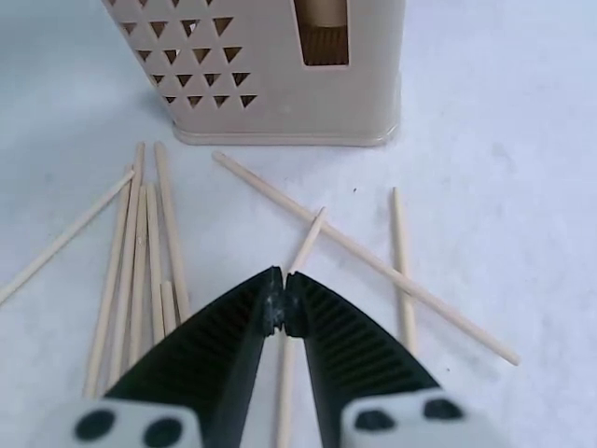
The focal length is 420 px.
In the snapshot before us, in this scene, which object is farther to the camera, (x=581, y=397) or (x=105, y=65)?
(x=105, y=65)

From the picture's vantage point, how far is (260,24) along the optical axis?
0.627ft

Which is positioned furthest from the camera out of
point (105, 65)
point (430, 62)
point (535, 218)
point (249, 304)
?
point (105, 65)

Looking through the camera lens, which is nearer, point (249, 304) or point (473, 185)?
point (249, 304)

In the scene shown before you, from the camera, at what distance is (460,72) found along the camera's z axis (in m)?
0.274

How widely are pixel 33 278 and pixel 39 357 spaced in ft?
0.164

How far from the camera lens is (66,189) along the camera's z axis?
28.0 centimetres

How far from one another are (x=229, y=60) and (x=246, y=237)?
9.4 cm

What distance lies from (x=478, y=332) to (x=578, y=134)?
0.132m

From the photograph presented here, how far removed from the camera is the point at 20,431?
201 millimetres

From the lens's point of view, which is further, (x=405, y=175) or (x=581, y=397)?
(x=405, y=175)

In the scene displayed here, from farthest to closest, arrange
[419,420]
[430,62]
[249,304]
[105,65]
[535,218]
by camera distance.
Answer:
[105,65]
[430,62]
[535,218]
[249,304]
[419,420]

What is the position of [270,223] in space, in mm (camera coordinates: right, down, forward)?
(-13, 3, 240)

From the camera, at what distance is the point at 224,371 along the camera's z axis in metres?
0.089

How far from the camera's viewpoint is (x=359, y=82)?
0.215 m

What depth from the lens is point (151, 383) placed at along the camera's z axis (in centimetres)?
8.6

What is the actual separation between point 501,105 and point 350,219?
0.118 metres

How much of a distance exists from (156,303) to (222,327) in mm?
131

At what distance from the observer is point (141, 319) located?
0.220 metres

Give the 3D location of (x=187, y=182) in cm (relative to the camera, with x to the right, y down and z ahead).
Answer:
(-6.6, -2.2, 26.5)

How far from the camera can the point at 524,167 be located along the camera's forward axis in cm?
23.2

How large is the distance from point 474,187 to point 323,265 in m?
0.093

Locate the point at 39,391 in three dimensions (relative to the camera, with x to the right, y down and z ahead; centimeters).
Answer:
(-12.6, 8.6, 21.0)
